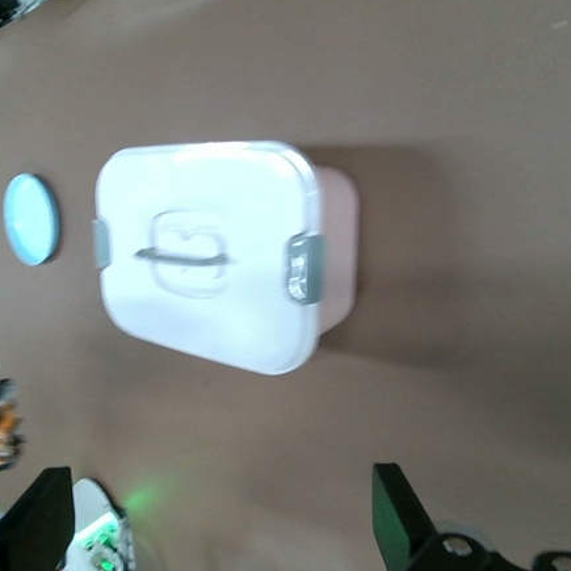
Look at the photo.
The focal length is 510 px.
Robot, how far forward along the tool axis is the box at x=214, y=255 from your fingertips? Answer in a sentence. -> The fingertips would come level with the box at x=214, y=255 after a forward move of 0.399 metres.
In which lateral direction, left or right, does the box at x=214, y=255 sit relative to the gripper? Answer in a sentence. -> For alignment with the box at x=214, y=255, the direction of travel is left.
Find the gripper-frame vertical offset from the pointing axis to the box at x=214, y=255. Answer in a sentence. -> The gripper's vertical error to the box at x=214, y=255, expressed in its own frame, is 0.051 metres up.
